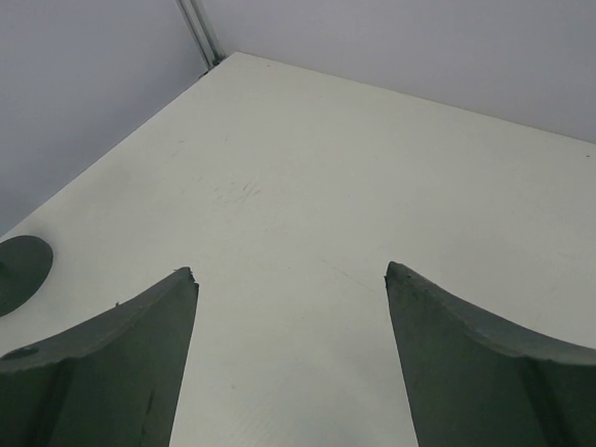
> Give me the difference in range between the point at 279,24 and the point at 119,314, the first being farther. In inches, please. Leave out the unit.
19.0
> Figure out the depth difference between the point at 43,100 and the closer point at 320,261
In inches, please. Leave out the unit.
7.7
> Which has more distance from the camera: the point at 193,170 or the point at 414,340?
point at 193,170
> From the camera, how far is the point at 416,393 in inches? Leave out the unit.
4.6
> How far is the point at 279,24 to the point at 43,100 in inches? Leave out the unit.
14.4
> Estimate the distance that separates the point at 193,170 and the point at 320,261. In inches, please. Leave out the unit.
9.3
